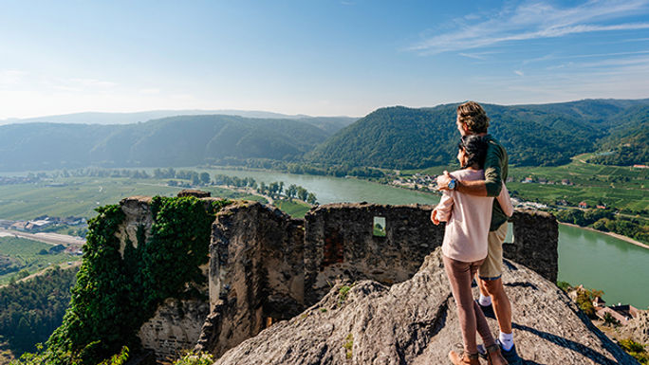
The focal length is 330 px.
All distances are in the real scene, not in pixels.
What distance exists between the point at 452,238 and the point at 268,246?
6.53 m

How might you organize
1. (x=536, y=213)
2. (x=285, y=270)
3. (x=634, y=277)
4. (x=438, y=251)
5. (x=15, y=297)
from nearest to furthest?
(x=438, y=251), (x=536, y=213), (x=285, y=270), (x=634, y=277), (x=15, y=297)

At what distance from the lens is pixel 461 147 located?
2.76 m

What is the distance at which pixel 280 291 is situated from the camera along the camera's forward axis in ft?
28.6

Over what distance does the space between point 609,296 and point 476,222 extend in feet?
123

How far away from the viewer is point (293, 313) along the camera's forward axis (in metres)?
8.67

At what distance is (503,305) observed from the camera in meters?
2.94

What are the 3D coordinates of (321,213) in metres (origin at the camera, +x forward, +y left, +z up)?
(7.95, 0.08, -0.76)

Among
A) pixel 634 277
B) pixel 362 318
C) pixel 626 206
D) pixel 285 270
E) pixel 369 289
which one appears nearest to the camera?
pixel 362 318

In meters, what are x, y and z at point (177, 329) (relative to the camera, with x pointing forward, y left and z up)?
(8.71, 3.90, -3.91)

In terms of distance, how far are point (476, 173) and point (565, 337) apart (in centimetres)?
210

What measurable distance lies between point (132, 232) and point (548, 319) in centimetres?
927

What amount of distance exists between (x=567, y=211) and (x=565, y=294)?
61.2m

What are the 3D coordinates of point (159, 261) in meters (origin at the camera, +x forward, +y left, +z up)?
(8.55, 4.29, -2.05)

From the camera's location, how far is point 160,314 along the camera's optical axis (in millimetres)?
8711

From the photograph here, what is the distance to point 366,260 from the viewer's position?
8.00m

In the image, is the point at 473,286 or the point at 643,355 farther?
the point at 643,355

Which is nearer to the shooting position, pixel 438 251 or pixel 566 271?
pixel 438 251

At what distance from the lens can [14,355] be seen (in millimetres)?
34156

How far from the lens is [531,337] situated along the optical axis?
322cm

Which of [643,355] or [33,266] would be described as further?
[33,266]

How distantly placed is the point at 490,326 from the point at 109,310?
9319mm

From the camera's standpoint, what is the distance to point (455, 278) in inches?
108
